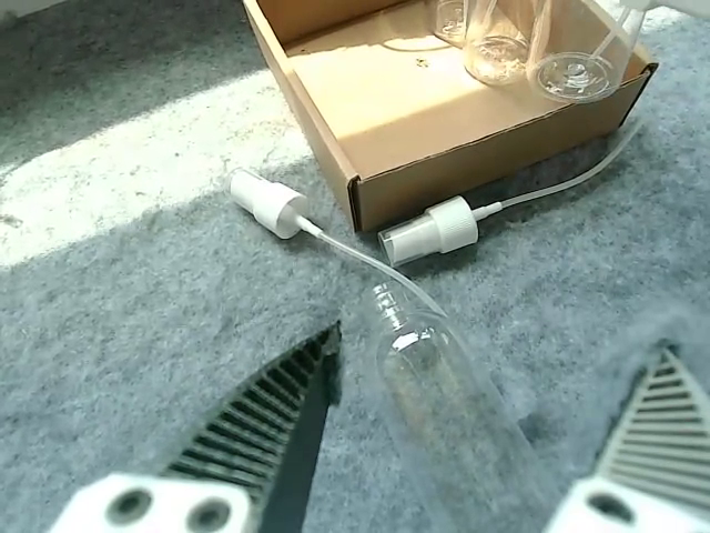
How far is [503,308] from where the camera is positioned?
0.22 metres

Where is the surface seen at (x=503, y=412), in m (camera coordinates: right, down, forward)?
(0.059, 0.058, 0.201)

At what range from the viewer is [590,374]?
20.5cm

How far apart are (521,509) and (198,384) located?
138 millimetres

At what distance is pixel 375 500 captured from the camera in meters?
0.19

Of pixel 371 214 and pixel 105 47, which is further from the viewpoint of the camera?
pixel 105 47

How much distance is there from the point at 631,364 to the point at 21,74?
15.27 inches

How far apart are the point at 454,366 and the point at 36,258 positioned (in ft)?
0.70

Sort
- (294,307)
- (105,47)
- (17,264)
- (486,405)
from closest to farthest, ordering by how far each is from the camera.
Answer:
1. (486,405)
2. (294,307)
3. (17,264)
4. (105,47)

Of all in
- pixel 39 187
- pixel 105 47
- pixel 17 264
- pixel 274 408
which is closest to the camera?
pixel 274 408

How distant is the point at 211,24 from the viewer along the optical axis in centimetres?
33.3

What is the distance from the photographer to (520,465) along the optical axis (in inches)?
7.51

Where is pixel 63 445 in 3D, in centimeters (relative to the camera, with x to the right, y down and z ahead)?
(-12.1, 7.5, 20.9)

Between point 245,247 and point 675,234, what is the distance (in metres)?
0.20

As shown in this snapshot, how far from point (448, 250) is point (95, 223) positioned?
182 millimetres

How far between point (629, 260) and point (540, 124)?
0.07m

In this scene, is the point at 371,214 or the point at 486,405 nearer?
the point at 486,405

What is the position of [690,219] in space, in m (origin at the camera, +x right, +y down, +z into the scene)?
(0.156, -0.022, 0.234)

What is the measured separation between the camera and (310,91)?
0.29 m

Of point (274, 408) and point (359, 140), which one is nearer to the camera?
point (274, 408)

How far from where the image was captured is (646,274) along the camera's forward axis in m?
0.22

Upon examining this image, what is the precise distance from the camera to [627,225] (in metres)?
0.23

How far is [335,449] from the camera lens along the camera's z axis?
199mm
